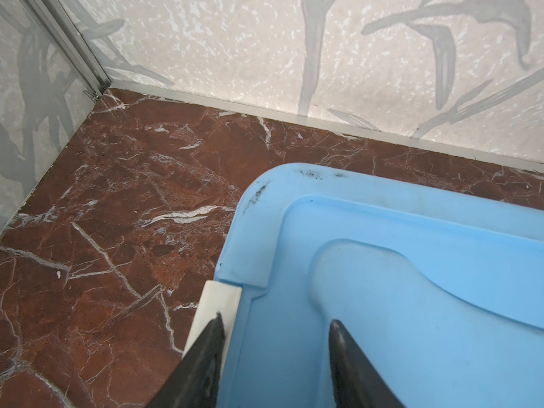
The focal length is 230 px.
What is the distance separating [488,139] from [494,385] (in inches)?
16.73

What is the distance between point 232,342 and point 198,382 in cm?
2.4

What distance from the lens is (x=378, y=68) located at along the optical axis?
1.060ft

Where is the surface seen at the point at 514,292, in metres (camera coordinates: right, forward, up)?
(0.117, 0.108, -0.040)

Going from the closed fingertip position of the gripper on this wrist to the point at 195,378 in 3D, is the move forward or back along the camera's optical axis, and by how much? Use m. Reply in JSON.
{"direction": "back", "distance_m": 0.028}

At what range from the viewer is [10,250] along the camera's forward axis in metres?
0.293

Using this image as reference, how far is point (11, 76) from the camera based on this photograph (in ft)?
1.084

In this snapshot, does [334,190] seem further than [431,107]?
No

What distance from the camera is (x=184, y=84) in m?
0.422

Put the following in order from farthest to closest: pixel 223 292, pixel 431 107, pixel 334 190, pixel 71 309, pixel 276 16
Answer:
1. pixel 431 107
2. pixel 276 16
3. pixel 71 309
4. pixel 334 190
5. pixel 223 292

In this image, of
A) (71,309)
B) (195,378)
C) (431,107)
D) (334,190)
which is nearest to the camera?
(195,378)

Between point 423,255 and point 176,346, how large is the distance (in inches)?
10.18

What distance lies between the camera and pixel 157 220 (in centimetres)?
31.2

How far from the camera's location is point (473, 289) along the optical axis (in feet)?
0.352

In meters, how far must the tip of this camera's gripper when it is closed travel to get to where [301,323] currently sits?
0.013

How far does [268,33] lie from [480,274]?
0.346 meters

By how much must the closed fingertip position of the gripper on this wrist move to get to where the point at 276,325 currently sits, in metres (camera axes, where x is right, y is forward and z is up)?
(0.001, 0.003, 0.002)

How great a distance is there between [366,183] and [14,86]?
1.624ft

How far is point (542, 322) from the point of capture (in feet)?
0.338

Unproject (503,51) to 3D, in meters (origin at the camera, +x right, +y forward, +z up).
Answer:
(0.285, 0.275, 0.175)

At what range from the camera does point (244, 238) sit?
10.8 centimetres

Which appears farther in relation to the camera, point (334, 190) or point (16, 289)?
point (16, 289)

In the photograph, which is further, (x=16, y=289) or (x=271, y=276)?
(x=16, y=289)

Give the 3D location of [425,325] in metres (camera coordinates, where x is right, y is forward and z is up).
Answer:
(0.067, 0.099, -0.050)

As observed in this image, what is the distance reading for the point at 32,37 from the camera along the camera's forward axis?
1.129ft

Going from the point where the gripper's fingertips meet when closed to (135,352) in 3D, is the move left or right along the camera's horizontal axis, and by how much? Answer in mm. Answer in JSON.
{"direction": "left", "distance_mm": 148}

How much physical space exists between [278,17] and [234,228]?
30.6cm
